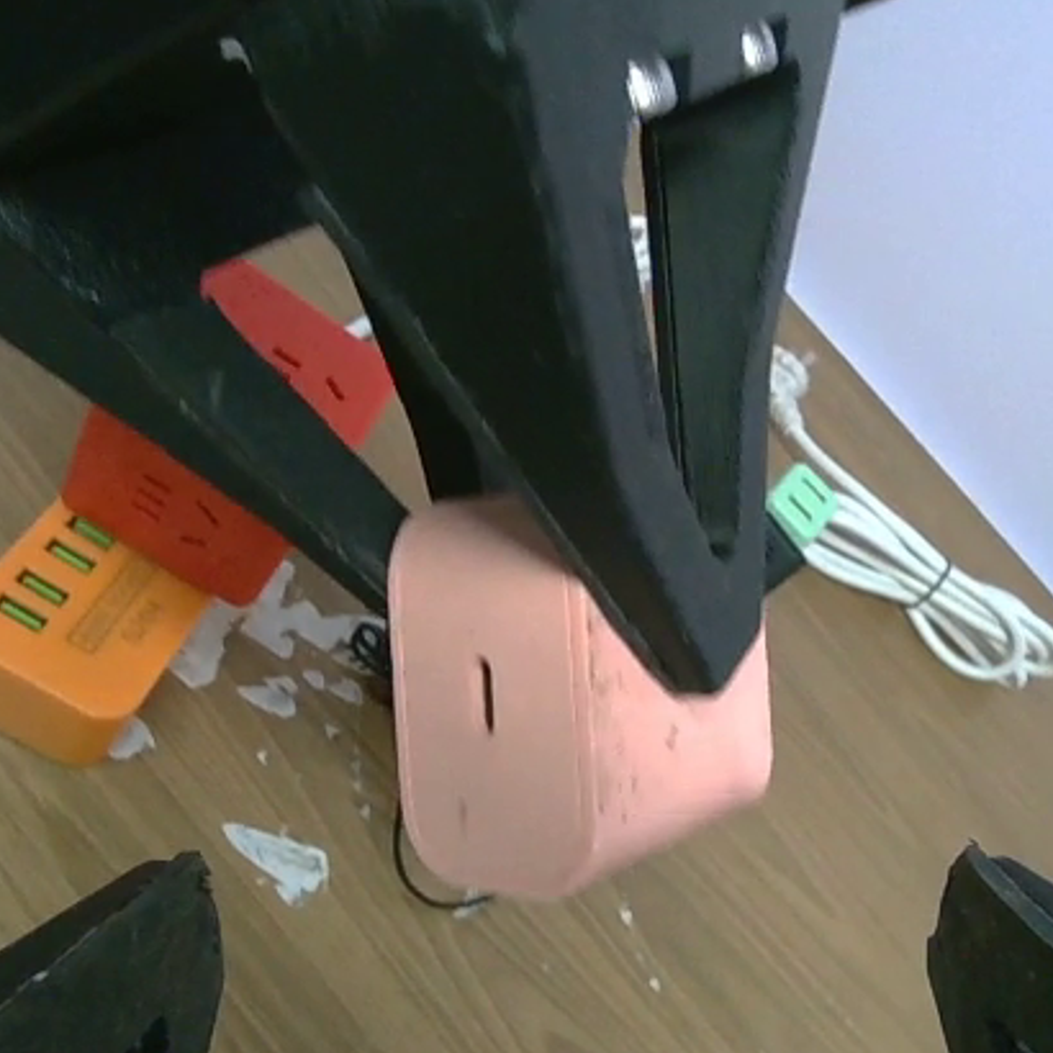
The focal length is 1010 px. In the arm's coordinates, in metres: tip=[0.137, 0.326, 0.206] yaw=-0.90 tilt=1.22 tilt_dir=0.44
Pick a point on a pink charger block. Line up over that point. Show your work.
Pink charger block: pixel (556, 766)
Spot straight below the gripper: (541, 939)
Offset right in the image ≈ -0.004 m
Offset up in the image ≈ 0.015 m
Image right, in the arm's axes = (cos(yaw), sin(yaw)) = (cos(-0.90), sin(-0.90)) = (0.622, -0.783)
Image up, in the arm's axes = (-sin(yaw), cos(yaw)) = (0.783, 0.622)
Move = offset right × image right + offset up × image up = -0.004 × (0.622, -0.783) + 0.015 × (0.783, 0.622) = (0.009, 0.012) m
Goal = tip + move = (0.137, 0.326) + (0.009, 0.012) = (0.146, 0.338) m
Length of the move = √(0.009² + 0.012²) = 0.015 m
Lined up before moving (within 0.02 m)? 0.015 < 0.02, so yes
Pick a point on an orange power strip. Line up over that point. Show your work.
Orange power strip: pixel (70, 630)
Spot straight below the gripper: (541, 939)
Offset right in the image ≈ -0.050 m
Offset up in the image ≈ 0.115 m
Image right, in the arm's axes = (cos(yaw), sin(yaw)) = (cos(-0.90), sin(-0.90)) = (0.622, -0.783)
Image up, in the arm's axes = (-sin(yaw), cos(yaw)) = (0.783, 0.622)
Move = offset right × image right + offset up × image up = -0.050 × (0.622, -0.783) + 0.115 × (0.783, 0.622) = (0.059, 0.111) m
Goal = tip + move = (0.137, 0.326) + (0.059, 0.111) = (0.196, 0.437) m
Length of the move = √(0.059² + 0.111²) = 0.126 m
Lined up before moving (within 0.02 m)? 0.126 ≥ 0.02, so no
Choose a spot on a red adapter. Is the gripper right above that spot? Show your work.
Red adapter: pixel (127, 489)
Spot straight below the gripper: (541, 939)
Offset right in the image ≈ -0.050 m
Offset up in the image ≈ 0.146 m
Image right, in the arm's axes = (cos(yaw), sin(yaw)) = (cos(-0.90), sin(-0.90)) = (0.622, -0.783)
Image up, in the arm's axes = (-sin(yaw), cos(yaw)) = (0.783, 0.622)
Move = offset right × image right + offset up × image up = -0.050 × (0.622, -0.783) + 0.146 × (0.783, 0.622) = (0.083, 0.130) m
Goal = tip + move = (0.137, 0.326) + (0.083, 0.130) = (0.220, 0.456) m
Length of the move = √(0.083² + 0.130²) = 0.154 m
Lined up (within 0.02 m)? 0.154 ≥ 0.02, so no
